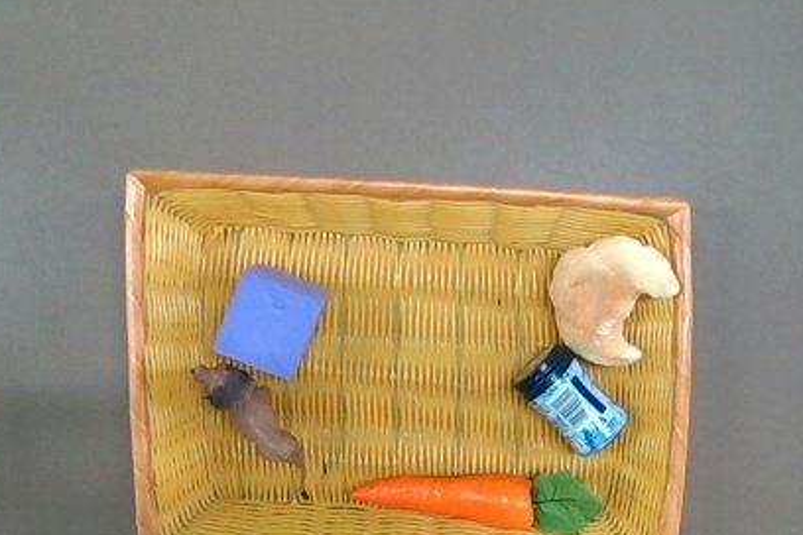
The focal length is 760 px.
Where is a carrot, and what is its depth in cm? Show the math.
Position in the image: (487, 498)
Edges: (359, 501), (532, 501)
Apparent size = 532 − 359 = 173 px
Physical size ≈ 13.6 cm
Depth = focal length × physical size / apparent size = 760 × 13.6 / 173 = 59.7 cm
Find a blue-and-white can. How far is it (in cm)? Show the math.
Position in the image: (555, 384)
Edges: (535, 361), (610, 441)
Apparent size = √((610 − 535)² + (441 − 361)²) = 110 px
Physical size ≈ 8.1 cm
Depth = focal length × physical size / apparent size = 760 × 8.1 / 110 = 56.0 cm
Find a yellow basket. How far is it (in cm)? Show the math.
Position in the image: (433, 272)
Edges: (131, 369), (687, 397)
Apparent size = √((687 − 131)² + (397 − 369)²) = 557 px
Physical size ≈ 39.5 cm
Depth = focal length × physical size / apparent size = 760 × 39.5 / 557 = 53.9 cm
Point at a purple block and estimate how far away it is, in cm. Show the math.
Position in the image: (276, 307)
Edges: (231, 304), (311, 336)
Apparent size = √((311 − 231)² + (336 − 304)²) = 86 px
Physical size ≈ 6.0 cm
Depth = focal length × physical size / apparent size = 760 × 6.0 / 86 = 53.0 cm
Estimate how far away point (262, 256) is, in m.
0.590
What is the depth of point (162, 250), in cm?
54.7
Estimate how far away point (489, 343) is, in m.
0.598
